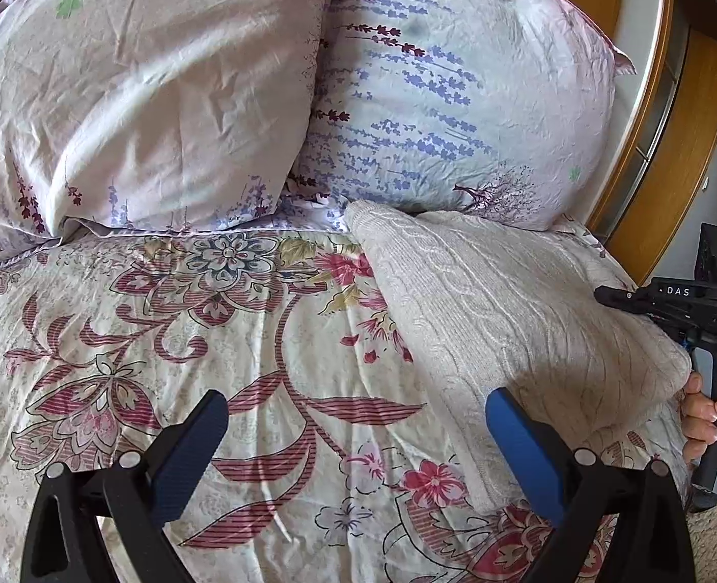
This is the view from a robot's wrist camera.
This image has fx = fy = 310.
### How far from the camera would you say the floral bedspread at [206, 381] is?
It's about 14.3 cm away.

